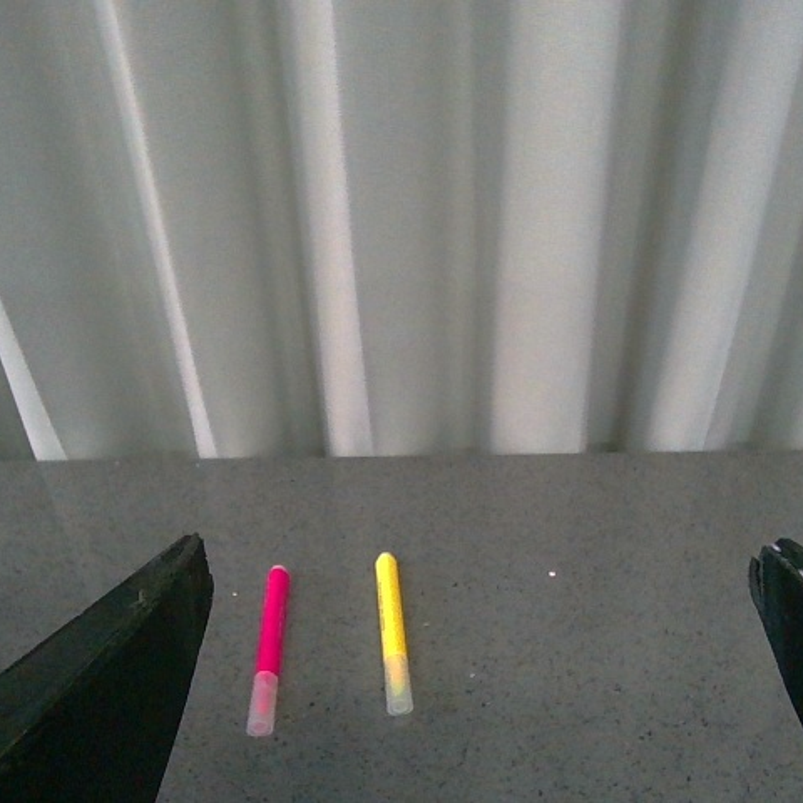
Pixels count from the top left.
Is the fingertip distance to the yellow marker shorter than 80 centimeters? Yes
